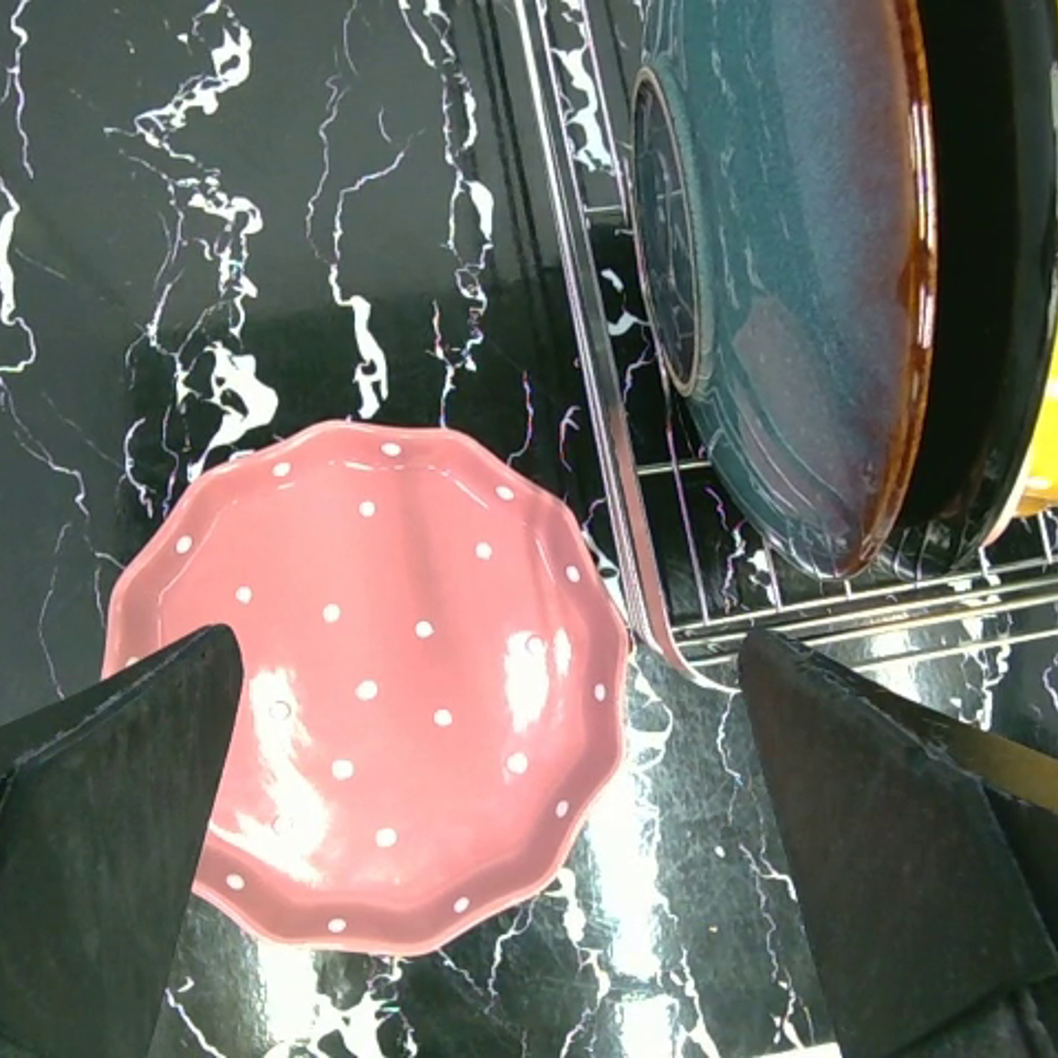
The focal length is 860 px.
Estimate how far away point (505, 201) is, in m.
0.372
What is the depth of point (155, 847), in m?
0.111
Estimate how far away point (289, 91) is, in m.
0.369
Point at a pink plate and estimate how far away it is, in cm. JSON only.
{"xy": [413, 600], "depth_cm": 33.6}
